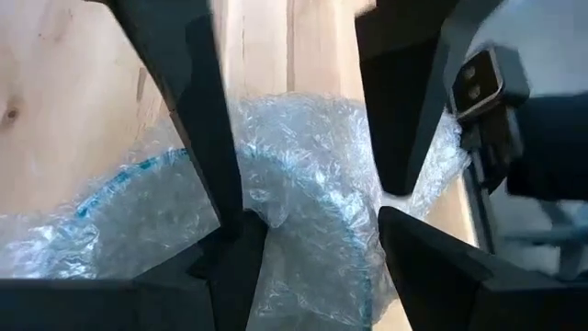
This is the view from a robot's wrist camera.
What is the depth value of pixel (84, 115)?
=> 6.9 in
What is the depth value of pixel (277, 235)?
=> 3.8 in
What is the depth value of pixel (92, 164)?
=> 6.6 in
What is the depth value of pixel (342, 81)?
=> 8.4 in
